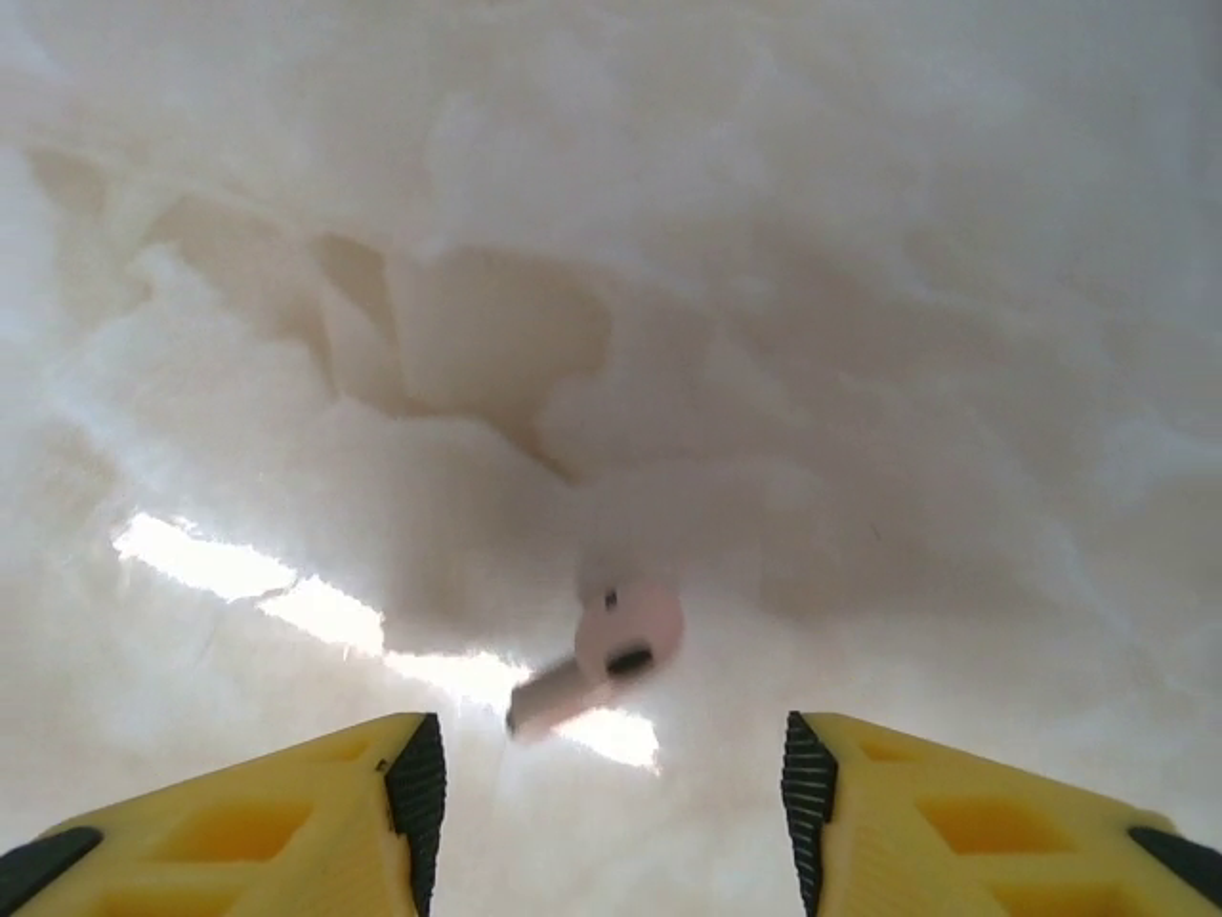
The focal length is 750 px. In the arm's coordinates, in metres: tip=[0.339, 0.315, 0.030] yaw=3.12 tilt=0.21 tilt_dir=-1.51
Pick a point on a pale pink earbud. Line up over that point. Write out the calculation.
Pale pink earbud: pixel (611, 652)
Where the gripper would land: (617, 672)
Error right in the picture ≈ -0.001 m
Error up in the picture ≈ 0.003 m
Picture right, in the arm's axes = (cos(yaw), sin(yaw)) = (cos(3.12), sin(3.12)) = (-1.000, 0.022)
Picture up, in the arm's axes = (-sin(yaw), cos(yaw)) = (-0.022, -1.000)
Move = error right × picture right + error up × picture up = -0.001 × (-1.000, 0.022) + 0.003 × (-0.022, -1.000) = (0.001, -0.003) m
Target = tip + move = (0.339, 0.315) + (0.001, -0.003) = (0.340, 0.312) m
Length of the move = √(0.001² + (-0.003)²) = 0.003 m
Lined up before the move (within 0.02 m)? 0.003 < 0.02, so yes
